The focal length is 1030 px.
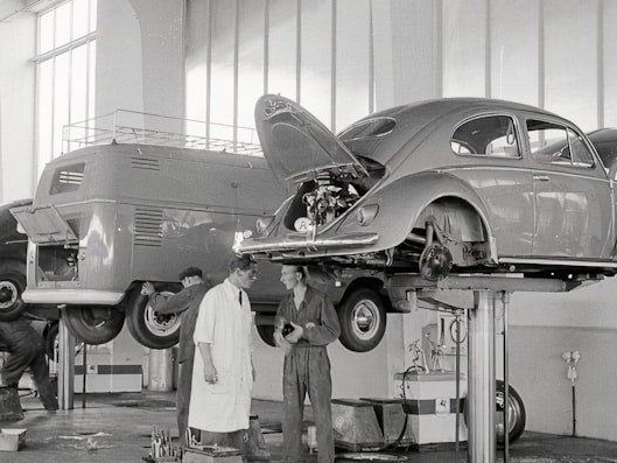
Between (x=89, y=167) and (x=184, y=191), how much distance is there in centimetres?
113

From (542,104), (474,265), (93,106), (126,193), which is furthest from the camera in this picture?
(93,106)

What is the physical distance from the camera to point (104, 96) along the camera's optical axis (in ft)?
73.2

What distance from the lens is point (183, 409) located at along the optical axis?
9.98m

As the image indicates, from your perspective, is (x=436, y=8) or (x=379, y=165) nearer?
(x=379, y=165)

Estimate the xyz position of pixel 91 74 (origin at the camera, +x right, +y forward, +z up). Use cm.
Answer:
(-530, 2499, 386)

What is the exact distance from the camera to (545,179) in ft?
29.1

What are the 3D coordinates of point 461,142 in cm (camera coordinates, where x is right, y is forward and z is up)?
(132, 917, 77)

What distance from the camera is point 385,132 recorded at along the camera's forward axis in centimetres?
908

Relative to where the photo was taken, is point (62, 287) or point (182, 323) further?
point (62, 287)

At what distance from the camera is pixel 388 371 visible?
1643 centimetres

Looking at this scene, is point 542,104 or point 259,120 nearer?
point 259,120

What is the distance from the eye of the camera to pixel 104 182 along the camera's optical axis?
1135cm

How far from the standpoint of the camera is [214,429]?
8243 mm

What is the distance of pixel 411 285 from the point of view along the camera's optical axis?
9.30 metres

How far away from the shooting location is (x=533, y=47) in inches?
575

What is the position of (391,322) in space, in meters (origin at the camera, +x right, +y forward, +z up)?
(1.23, 15.62, -1.36)

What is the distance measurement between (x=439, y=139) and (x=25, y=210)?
230 inches

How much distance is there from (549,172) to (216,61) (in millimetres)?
12730

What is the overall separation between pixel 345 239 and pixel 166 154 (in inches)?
163

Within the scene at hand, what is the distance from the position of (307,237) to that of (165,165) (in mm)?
3601

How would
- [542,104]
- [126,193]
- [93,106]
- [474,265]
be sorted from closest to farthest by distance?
[474,265] < [126,193] < [542,104] < [93,106]

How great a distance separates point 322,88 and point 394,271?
29.9 ft
